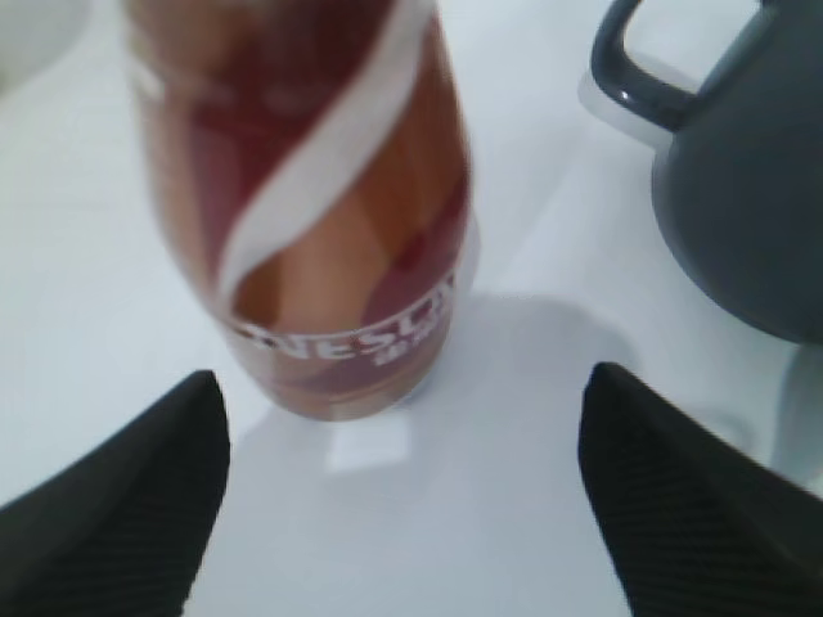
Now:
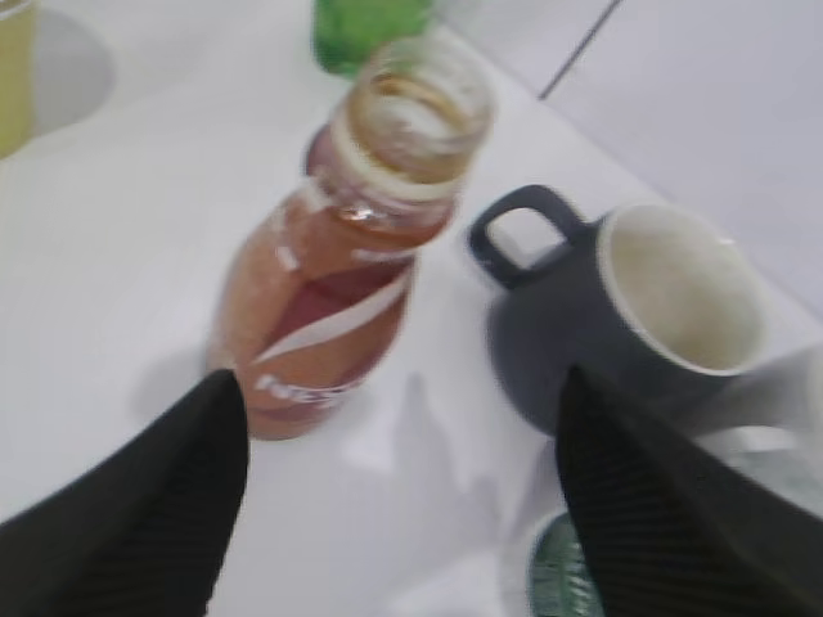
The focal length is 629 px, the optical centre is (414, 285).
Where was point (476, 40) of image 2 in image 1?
out of view
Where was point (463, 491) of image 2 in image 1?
hidden
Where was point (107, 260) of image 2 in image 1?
[95, 252]
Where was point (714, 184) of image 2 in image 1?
out of view
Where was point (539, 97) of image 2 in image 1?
out of view
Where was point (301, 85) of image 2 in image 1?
out of view
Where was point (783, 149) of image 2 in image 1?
out of view
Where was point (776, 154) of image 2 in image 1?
out of view
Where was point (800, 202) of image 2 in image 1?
out of view
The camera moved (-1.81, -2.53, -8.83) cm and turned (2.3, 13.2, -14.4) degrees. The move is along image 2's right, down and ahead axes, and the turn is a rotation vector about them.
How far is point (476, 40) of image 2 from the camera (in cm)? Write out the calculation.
Match in image 1: out of view, so can't triangulate
Depth by eye: about 46.2 cm
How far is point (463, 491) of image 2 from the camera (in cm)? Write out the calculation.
Match in image 1: hidden, so can't triangulate
Depth by eye: about 27.5 cm
